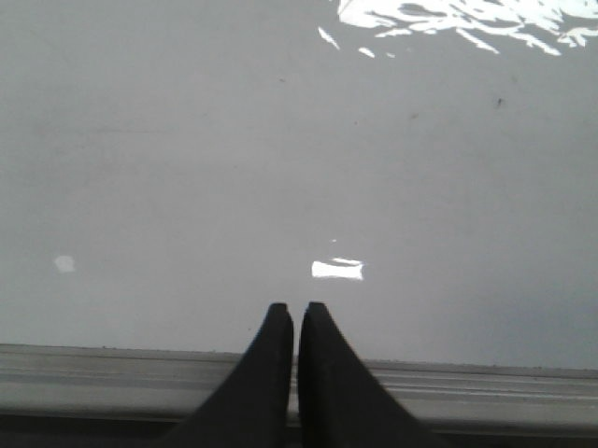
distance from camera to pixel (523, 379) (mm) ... 163
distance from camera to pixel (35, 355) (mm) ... 157
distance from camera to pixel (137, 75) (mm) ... 165
